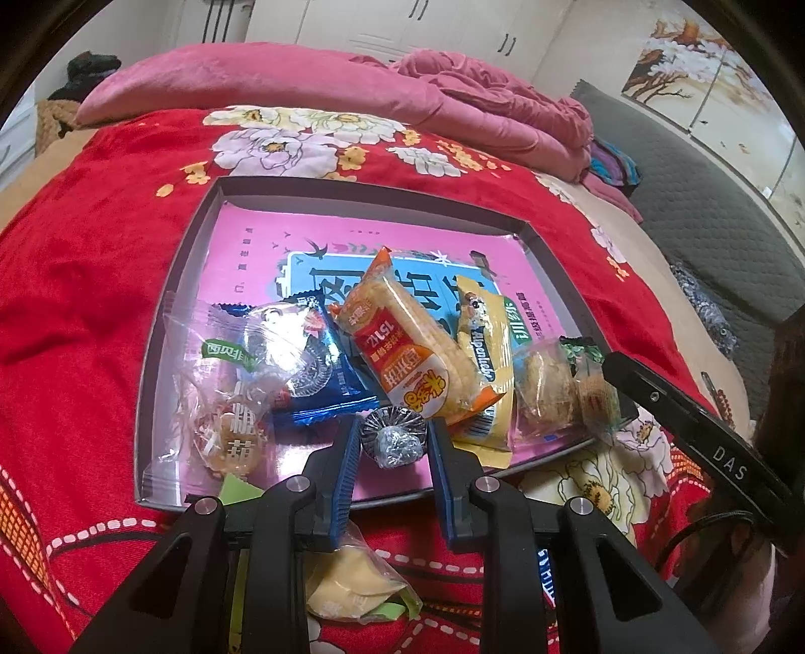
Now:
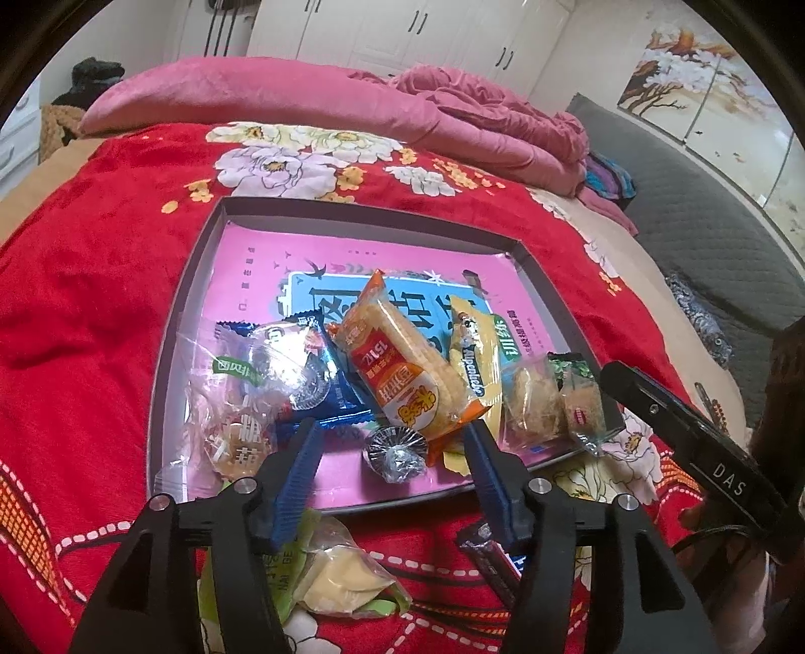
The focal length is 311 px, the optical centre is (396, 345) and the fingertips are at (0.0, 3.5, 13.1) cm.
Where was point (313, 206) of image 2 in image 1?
[313, 184]
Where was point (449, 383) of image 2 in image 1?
[459, 367]
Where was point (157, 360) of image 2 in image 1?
[146, 348]
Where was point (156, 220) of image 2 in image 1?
[150, 205]
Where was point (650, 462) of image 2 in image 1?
[661, 451]
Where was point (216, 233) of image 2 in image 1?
[212, 214]
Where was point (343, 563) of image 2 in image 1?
[351, 565]
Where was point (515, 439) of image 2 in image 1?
[528, 427]
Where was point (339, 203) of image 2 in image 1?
[342, 181]
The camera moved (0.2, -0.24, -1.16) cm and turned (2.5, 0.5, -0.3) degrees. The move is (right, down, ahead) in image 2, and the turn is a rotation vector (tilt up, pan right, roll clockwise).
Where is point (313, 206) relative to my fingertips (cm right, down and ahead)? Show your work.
Same point in image 1: (313, 184)
Lens distortion: too large to triangulate
Depth ≈ 23.8 cm
Right of the camera ≈ -7.1 cm
Down from the camera ≈ -11.8 cm
Offset = (right, down, depth) - fingertips = (-7.1, -11.8, 23.8) - (0.0, 3.5, 13.1) = (-7.1, -15.3, 10.7) cm
Between the fingers? no
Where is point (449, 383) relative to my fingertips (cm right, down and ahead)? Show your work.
Same point in image 1: (459, 367)
Lens distortion: small
With the camera's turn undone = (459, 367) rotated by (-2.5, -0.5, 0.3) degrees = (456, 381)
Shift in x = 456 - 449 = 7 px, too small to triangulate
Depth ≈ 15.3 cm
Right of the camera = (x - centre x) × depth / focal length = (449 - 396) × 15.3 / 311 = 2.6 cm
Down from the camera = (y - centre y) × depth / focal length = (383 - 345) × 15.3 / 311 = 1.9 cm
Offset = (right, down, depth) - fingertips = (2.6, 1.9, 15.3) - (0.0, 3.5, 13.1) = (2.6, -1.6, 2.2) cm
Between the fingers? no
